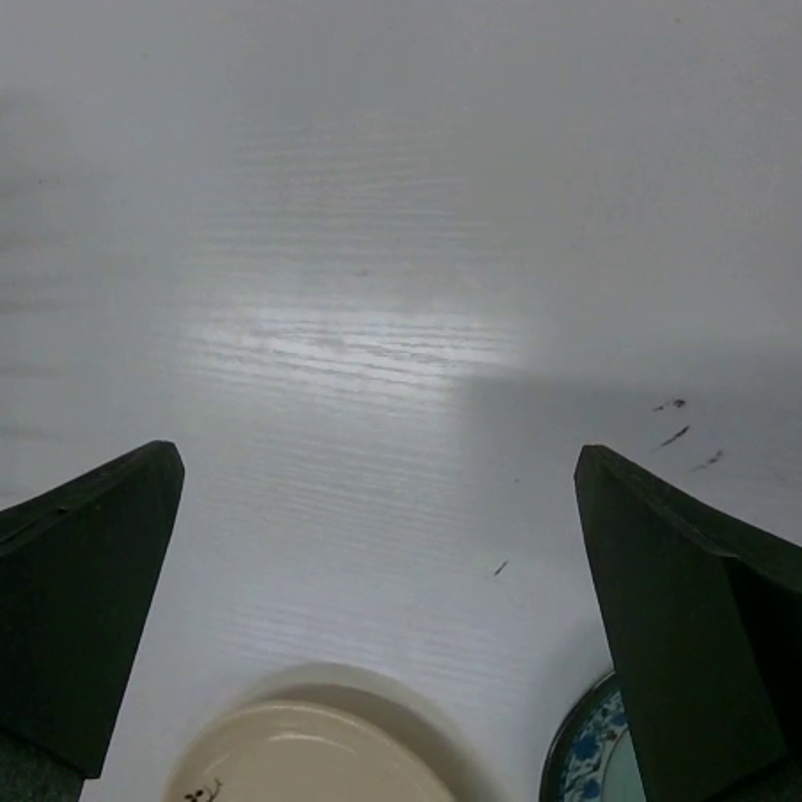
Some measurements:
### Would a gripper entering from the right border of the photo reach the beige plate at (x=274, y=749) sooner than one entering from the left border?
no

### Laying a cloth over one half of the frame, left or right, which half leaves the part of the blue-and-white plate at (x=589, y=767) uncovered?
left

